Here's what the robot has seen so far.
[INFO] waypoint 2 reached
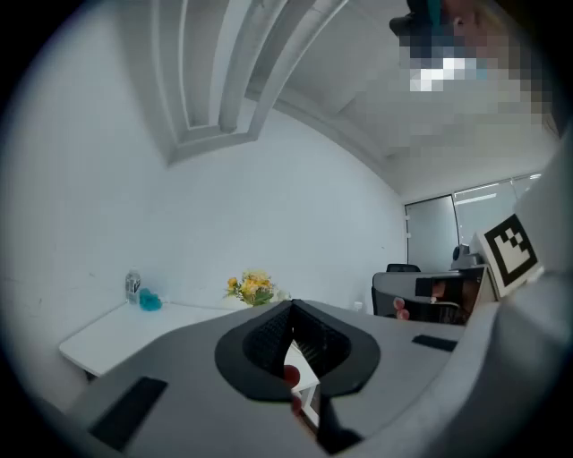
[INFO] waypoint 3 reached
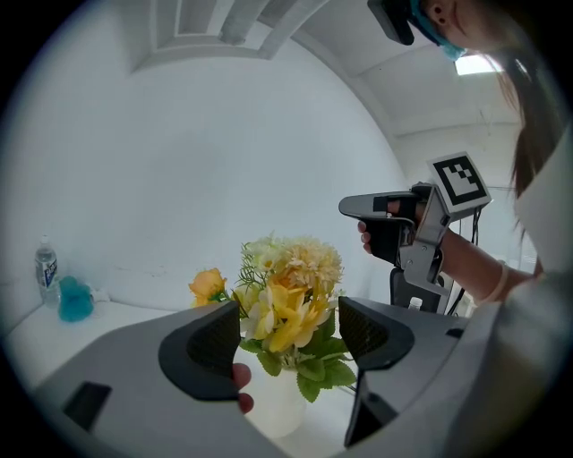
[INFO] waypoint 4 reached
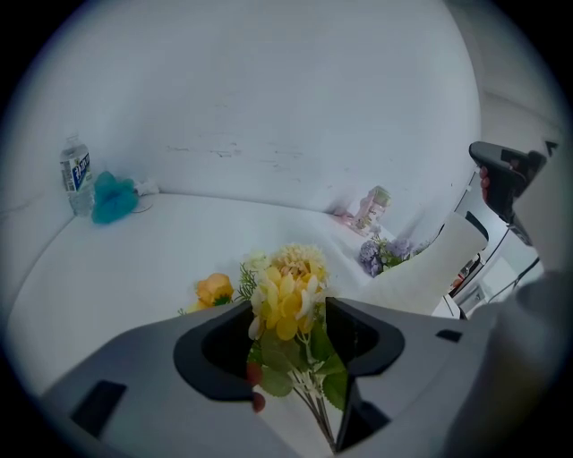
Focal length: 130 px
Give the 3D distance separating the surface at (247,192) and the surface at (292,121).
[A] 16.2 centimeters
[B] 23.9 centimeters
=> B
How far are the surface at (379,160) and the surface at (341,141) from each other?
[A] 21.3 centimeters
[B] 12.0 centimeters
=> A
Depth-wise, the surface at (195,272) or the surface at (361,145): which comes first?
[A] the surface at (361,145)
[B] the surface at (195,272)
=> B
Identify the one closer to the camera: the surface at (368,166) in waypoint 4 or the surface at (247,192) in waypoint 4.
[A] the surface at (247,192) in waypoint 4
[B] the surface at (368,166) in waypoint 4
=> A
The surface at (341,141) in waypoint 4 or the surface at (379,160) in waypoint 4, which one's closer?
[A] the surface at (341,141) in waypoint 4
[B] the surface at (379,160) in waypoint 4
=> A
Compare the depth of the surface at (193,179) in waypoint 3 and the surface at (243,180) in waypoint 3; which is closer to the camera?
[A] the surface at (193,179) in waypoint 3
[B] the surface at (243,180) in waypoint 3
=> A
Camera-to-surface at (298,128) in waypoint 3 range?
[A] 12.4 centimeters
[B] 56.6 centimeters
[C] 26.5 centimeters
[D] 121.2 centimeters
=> B
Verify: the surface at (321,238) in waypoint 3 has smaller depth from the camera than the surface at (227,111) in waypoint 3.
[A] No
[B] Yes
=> A
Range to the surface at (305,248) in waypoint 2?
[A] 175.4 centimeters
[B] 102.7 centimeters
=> B
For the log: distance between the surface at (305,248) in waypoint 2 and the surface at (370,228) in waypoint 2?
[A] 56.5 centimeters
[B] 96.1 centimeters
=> B
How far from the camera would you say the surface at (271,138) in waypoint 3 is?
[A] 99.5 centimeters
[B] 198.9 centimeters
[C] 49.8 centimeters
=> C
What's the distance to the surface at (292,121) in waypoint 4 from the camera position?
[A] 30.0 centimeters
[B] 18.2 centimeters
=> A
